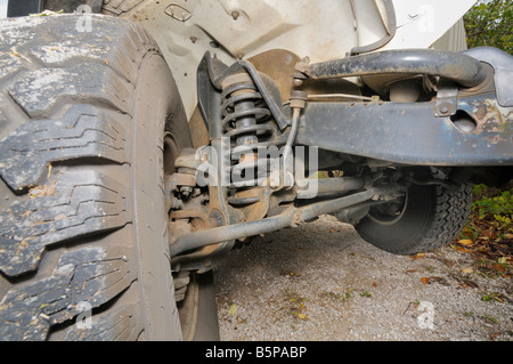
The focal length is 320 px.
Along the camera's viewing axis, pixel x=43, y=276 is 44.1 centimetres out.
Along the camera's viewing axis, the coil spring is 79.1 centimetres out.
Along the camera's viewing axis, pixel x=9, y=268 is 43.1 centimetres out.
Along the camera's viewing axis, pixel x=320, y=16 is 77.1 centimetres out.
